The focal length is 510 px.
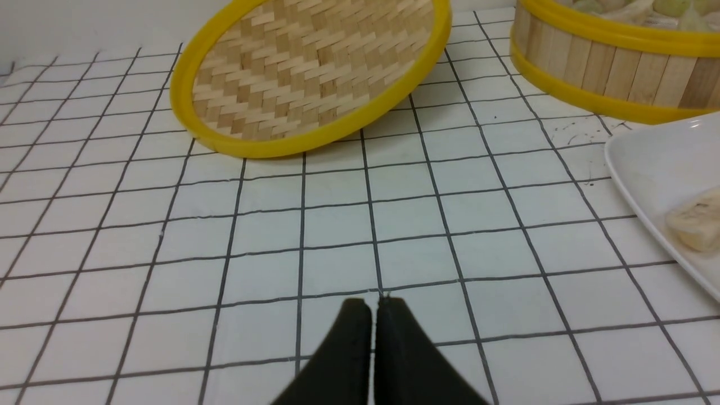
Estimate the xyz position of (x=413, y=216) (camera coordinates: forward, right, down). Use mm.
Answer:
(342, 35, 5)

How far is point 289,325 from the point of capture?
0.283 m

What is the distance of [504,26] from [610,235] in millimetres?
320

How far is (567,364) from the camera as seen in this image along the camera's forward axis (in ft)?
0.834

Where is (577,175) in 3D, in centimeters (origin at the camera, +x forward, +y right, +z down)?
(36.2, 15.3, -2.4)

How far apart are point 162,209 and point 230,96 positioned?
14.7 cm

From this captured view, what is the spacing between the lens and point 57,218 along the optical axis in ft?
1.206

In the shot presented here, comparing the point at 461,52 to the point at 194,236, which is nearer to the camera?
the point at 194,236

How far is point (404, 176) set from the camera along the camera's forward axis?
375mm

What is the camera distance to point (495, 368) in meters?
0.255

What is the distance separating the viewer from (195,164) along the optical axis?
1.333 ft

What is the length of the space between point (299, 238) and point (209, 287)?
0.064 metres

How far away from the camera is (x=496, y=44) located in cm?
52.3

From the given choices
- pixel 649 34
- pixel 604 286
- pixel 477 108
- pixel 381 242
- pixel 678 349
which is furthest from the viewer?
pixel 477 108

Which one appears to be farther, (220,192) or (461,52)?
(461,52)

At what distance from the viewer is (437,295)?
0.957 ft

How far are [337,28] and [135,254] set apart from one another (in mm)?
287

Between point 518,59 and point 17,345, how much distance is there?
0.445 m

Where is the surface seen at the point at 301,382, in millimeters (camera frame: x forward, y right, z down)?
(79, -9, 27)

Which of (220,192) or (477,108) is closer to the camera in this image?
(220,192)

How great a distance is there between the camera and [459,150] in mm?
394

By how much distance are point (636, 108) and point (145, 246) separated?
37.6cm

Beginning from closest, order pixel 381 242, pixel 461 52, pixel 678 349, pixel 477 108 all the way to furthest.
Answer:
pixel 678 349 < pixel 381 242 < pixel 477 108 < pixel 461 52
